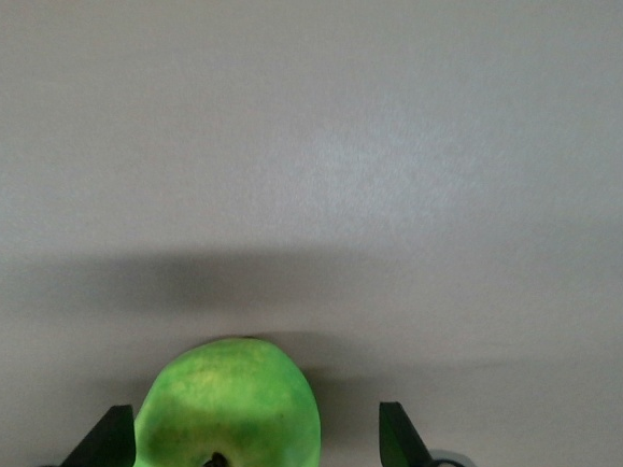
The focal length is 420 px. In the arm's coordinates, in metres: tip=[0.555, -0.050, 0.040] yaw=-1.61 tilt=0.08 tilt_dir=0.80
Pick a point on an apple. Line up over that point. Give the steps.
Apple: pixel (228, 425)
Where the gripper would land: (257, 411)
Gap right in the picture ≈ -0.008 m
Gap up in the picture ≈ 0.003 m
Picture right, in the arm's axes = (cos(yaw), sin(yaw)) = (cos(-1.61), sin(-1.61)) = (-0.039, -0.999)
Picture up, in the arm's axes = (-sin(yaw), cos(yaw)) = (0.999, -0.039)
Move = gap right · picture right + gap up · picture up = -0.008 · (-0.039, -0.999) + 0.003 · (0.999, -0.039) = (0.003, 0.008) m
New position = tip + move = (0.555, -0.050) + (0.003, 0.008) = (0.558, -0.042) m
Length of the move = √(0.003² + 0.008²) = 0.009 m
Lined up before the move (within 0.02 m)? 0.009 < 0.02, so yes
